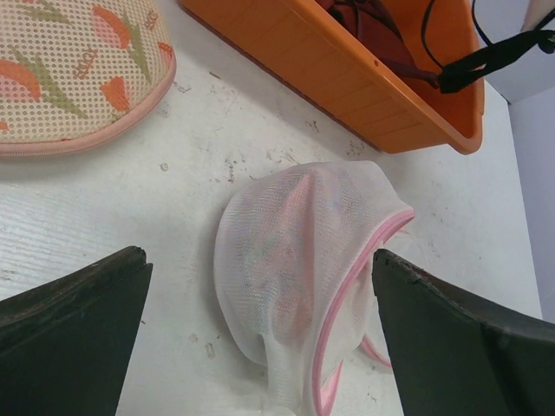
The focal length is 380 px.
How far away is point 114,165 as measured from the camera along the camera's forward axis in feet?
0.88

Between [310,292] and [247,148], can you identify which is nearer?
[310,292]

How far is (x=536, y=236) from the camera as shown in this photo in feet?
2.55

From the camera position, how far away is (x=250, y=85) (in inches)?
14.61

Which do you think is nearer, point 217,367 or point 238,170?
point 217,367

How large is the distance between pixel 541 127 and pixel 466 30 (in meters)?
0.49

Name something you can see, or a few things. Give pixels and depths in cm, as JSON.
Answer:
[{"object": "bag", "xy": [296, 251], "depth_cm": 26.0}]

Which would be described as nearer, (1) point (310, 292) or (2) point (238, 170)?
(1) point (310, 292)

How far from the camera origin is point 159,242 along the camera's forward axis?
275mm

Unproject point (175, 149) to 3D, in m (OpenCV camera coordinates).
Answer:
(-0.083, -0.047, 0.302)

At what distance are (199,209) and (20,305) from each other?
0.720 feet

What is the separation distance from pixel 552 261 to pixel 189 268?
2.508 ft

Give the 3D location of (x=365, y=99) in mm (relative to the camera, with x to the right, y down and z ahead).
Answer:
(87, -108, 376)

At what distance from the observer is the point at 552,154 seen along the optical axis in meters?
0.80

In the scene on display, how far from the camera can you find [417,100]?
13.81 inches

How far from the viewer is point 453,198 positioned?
1.903ft

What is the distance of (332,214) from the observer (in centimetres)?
25.1

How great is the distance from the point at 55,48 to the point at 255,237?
0.17 metres
